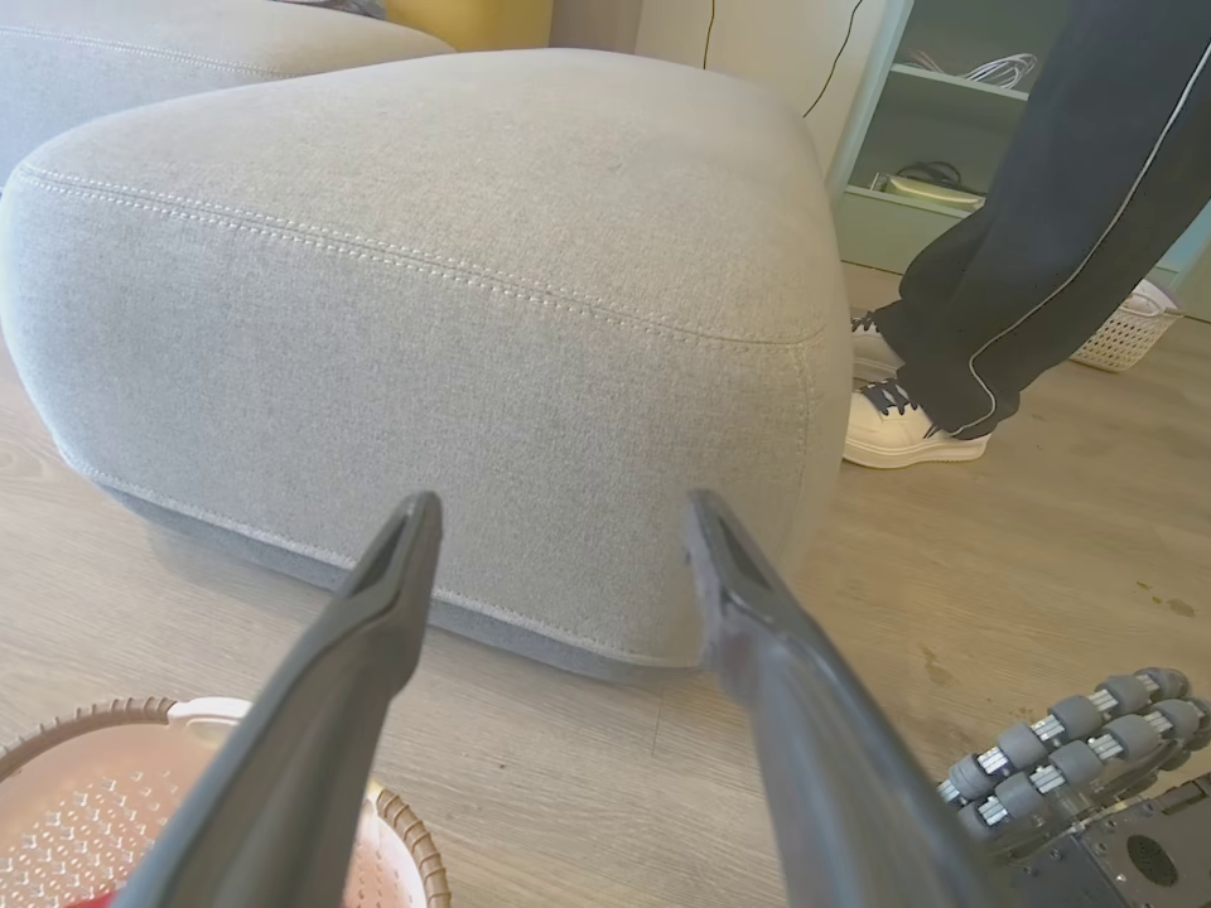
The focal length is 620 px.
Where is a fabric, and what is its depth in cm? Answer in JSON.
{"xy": [1142, 121], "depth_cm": 52.5}
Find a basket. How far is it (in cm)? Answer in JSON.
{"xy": [1147, 313], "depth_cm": 117.4}
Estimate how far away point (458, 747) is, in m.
0.46
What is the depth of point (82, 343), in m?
0.38
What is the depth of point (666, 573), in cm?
35.4
